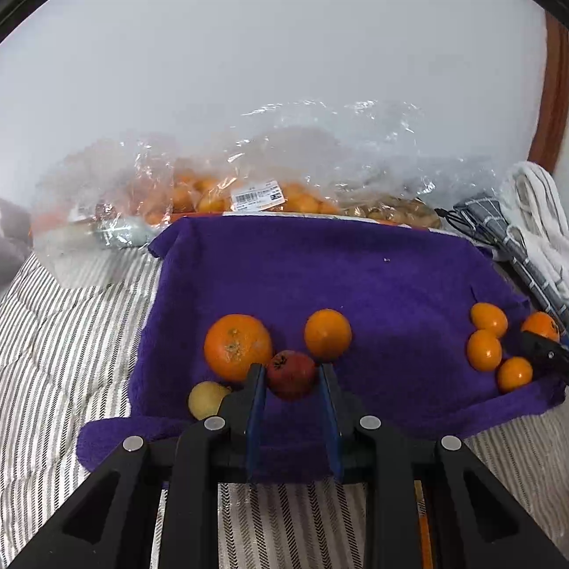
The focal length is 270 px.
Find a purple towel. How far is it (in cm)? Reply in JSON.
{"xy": [405, 288], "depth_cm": 24.5}
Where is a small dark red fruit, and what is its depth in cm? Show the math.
Location: (291, 369)
Opposite edges: (291, 350), (291, 400)
Apparent span = 400 - 350 = 50 px
True span ≈ 2.2 cm
Distance from the camera = focal length · true span / apparent span = 270 · 2.2 / 50 = 11.9 cm
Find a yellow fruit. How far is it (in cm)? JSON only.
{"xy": [486, 316], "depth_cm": 20.0}
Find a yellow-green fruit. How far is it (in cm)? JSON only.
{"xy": [206, 397], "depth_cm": 12.9}
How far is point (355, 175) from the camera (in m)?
0.308
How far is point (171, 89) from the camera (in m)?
0.247
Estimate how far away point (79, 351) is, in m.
0.159
